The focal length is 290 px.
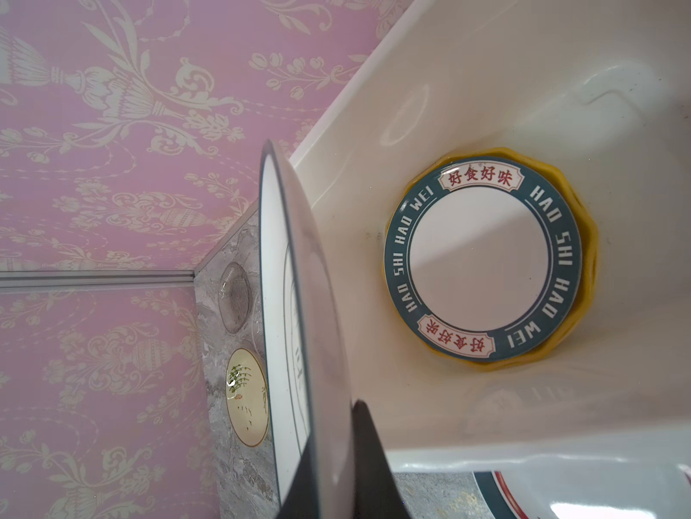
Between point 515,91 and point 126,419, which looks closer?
point 515,91

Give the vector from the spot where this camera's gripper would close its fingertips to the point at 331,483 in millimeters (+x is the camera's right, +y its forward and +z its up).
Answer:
(0, -32, 3)

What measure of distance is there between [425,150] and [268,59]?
0.839ft

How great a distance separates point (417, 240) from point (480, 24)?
0.185 m

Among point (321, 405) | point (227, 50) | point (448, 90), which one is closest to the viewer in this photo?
point (321, 405)

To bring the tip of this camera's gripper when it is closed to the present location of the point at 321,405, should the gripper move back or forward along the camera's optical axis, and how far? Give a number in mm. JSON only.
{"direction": "back", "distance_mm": 27}

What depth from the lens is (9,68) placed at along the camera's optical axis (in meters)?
0.312

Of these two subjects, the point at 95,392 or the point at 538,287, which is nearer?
the point at 538,287

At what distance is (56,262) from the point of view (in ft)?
2.245

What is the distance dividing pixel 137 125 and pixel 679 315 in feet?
2.060

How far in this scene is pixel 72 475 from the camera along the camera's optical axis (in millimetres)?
637

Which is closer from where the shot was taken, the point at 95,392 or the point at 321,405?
the point at 321,405

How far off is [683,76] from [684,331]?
177mm

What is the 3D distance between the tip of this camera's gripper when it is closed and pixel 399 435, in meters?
0.118

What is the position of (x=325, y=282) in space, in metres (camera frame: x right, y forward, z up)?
(-0.006, 0.088, -0.006)

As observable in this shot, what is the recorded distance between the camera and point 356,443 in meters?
0.075

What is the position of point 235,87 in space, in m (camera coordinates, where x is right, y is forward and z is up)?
(-0.158, 0.407, 0.230)

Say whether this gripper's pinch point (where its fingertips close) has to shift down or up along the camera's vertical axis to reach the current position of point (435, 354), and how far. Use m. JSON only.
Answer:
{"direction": "down", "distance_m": 0.044}

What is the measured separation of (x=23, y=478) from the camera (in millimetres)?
590

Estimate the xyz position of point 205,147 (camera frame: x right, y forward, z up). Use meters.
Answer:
(-0.240, 0.492, 0.180)

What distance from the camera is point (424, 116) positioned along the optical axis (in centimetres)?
24.6

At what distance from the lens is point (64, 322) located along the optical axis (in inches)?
28.00

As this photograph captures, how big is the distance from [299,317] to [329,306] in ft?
0.034

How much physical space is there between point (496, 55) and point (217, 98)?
0.367m

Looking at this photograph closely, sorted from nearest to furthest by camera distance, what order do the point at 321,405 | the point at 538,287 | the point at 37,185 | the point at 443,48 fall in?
the point at 321,405
the point at 443,48
the point at 538,287
the point at 37,185

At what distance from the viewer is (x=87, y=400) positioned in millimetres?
692

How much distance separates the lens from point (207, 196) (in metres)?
0.615
